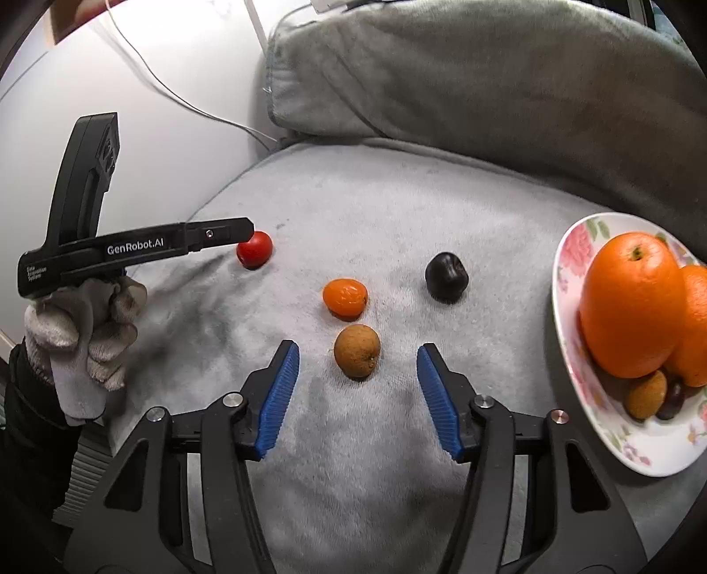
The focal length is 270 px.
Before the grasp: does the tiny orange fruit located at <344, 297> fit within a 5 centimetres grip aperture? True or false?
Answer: true
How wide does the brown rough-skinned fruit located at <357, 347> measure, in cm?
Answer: 2.3 centimetres
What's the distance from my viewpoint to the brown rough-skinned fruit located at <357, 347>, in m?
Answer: I'd estimate 0.133 metres.
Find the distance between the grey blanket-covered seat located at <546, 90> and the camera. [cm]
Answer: Roughly 14.3 centimetres.
